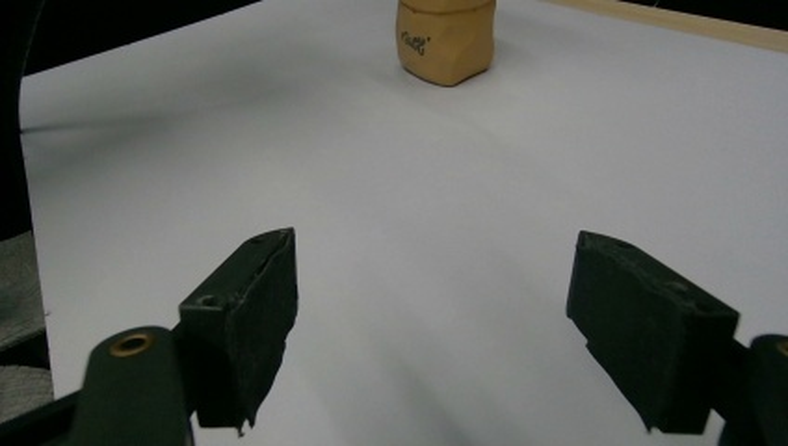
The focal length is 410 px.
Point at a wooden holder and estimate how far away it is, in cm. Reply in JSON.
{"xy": [445, 36], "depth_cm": 30.2}
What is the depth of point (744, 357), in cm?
6.6
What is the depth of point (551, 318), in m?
0.178
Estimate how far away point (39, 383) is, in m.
0.193
